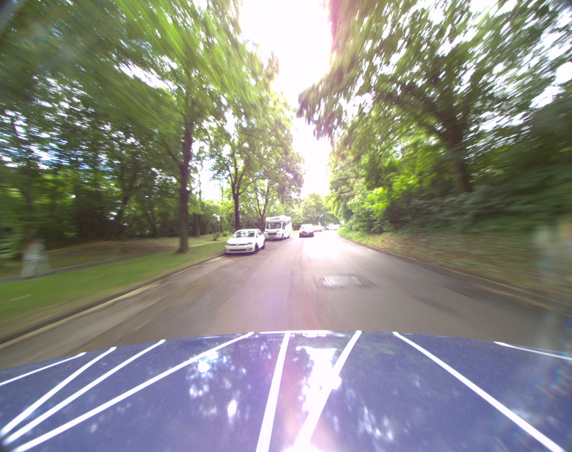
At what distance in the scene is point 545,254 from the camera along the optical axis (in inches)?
196

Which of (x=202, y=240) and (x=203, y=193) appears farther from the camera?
(x=203, y=193)

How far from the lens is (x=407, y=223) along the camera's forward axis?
12.5 metres

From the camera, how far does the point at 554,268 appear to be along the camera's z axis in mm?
4466

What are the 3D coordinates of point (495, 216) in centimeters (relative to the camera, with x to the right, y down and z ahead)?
(735, -34, 724)

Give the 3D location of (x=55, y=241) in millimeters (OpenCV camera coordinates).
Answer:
(-17815, 1246, 16466)

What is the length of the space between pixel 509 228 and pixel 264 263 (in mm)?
8743

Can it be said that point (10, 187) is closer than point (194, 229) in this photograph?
Yes

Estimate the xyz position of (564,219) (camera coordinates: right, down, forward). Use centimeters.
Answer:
(776, -18, 571)

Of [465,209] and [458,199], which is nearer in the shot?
[465,209]

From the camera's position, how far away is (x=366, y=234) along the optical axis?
17593 mm

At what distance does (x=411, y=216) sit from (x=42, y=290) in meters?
16.2

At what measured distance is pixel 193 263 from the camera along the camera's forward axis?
9.78m

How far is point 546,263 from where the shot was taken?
467 centimetres

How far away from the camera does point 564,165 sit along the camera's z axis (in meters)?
5.88

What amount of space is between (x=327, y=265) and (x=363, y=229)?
1017 centimetres

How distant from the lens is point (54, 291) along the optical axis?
601 centimetres

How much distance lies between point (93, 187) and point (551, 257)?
26.2 meters

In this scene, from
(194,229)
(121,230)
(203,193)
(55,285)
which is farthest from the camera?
(203,193)

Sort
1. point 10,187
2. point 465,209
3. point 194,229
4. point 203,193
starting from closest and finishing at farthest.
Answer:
point 465,209
point 10,187
point 194,229
point 203,193

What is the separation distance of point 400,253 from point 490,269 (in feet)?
13.1

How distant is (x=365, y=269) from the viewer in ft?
25.1

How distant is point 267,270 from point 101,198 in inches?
803
